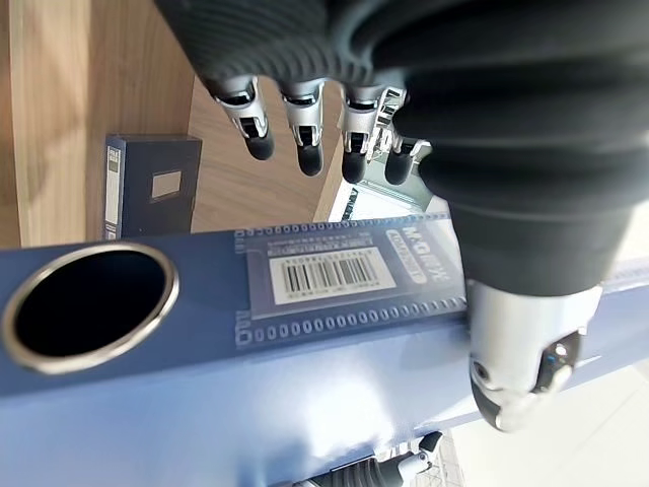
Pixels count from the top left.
Input: What's the camera depth reading for the spot at [177, 370]? No need to be exact. Answer in a sentence.
Output: Its depth is about 9 cm.
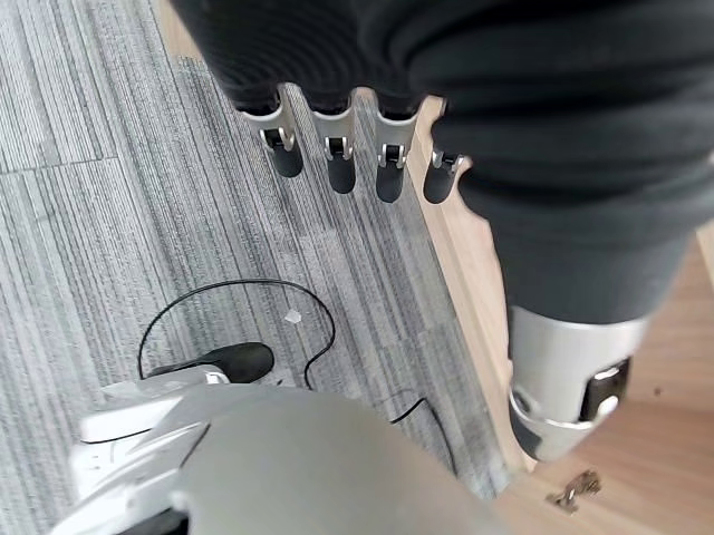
Input: What's the camera depth reading for the spot at [60, 361]? No need to be exact. Answer in a sentence.
Output: Its depth is about 48 cm.
